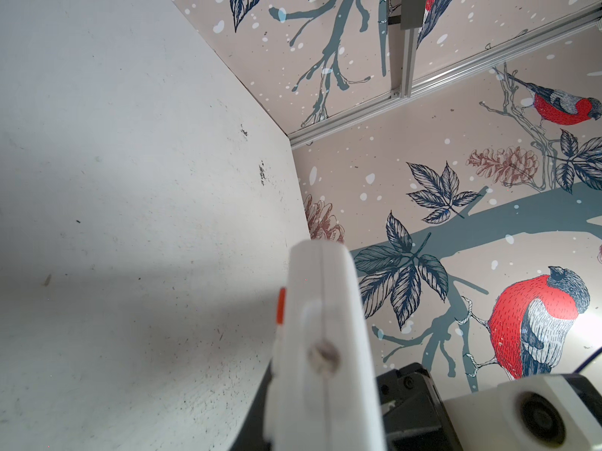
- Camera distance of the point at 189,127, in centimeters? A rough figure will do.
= 38
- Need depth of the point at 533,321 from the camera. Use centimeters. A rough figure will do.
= 64
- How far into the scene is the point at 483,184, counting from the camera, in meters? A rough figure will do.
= 0.71
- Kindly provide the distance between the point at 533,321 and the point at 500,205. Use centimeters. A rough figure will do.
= 29
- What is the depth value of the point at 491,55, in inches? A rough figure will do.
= 29
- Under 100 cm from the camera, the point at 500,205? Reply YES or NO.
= YES
